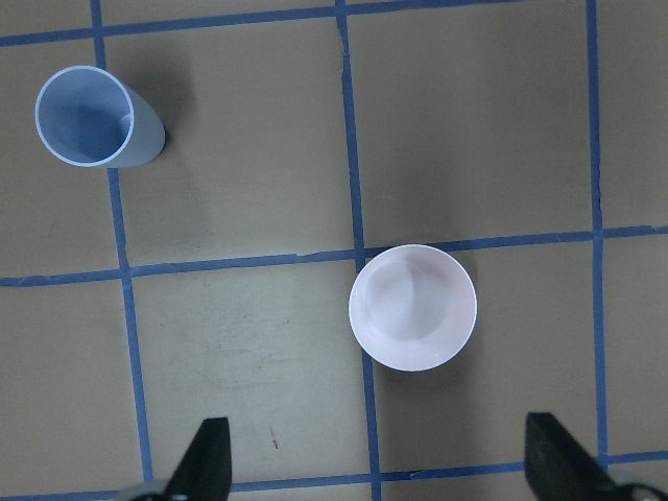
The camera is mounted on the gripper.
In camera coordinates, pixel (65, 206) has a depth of 48.5 centimeters.
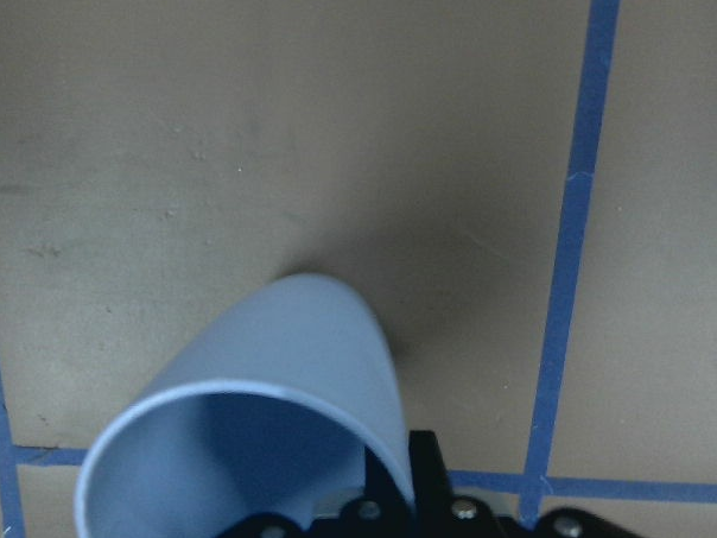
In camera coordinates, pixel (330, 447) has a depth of 19.5 centimeters.
